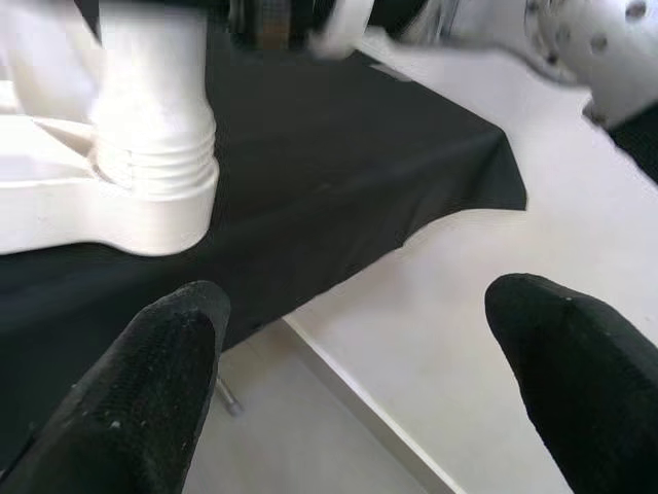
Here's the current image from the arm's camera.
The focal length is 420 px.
From the camera's viewpoint, the farther of the spot at (346,431) and the spot at (474,202) is the spot at (346,431).
The image puts the spot at (587,443) at a depth of 6.7 cm.
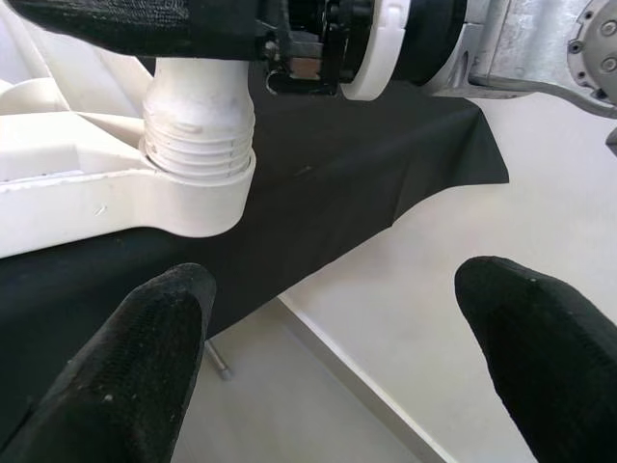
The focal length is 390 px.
From the camera's viewpoint, the farther of the spot at (139,387) and the spot at (482,295) is the spot at (482,295).
The image puts the spot at (401,161) at a depth of 42.5 cm.
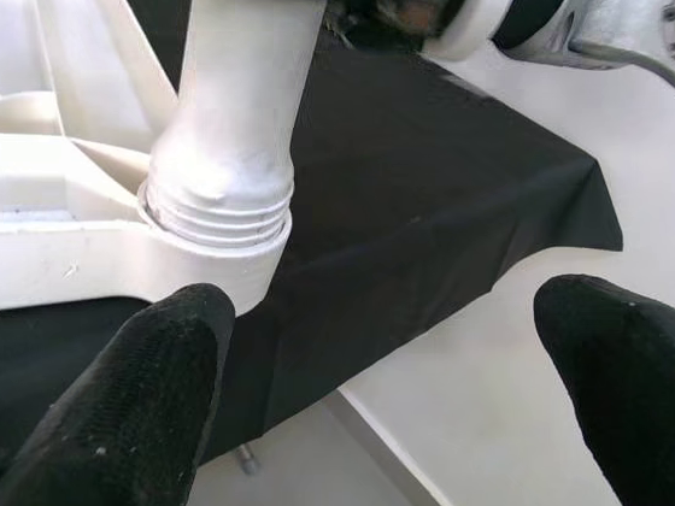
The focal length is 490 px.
From the camera's viewpoint, the farther of the spot at (158,448) and the spot at (320,488) is the spot at (320,488).
The image puts the spot at (580,363) at a depth of 8.6 cm.
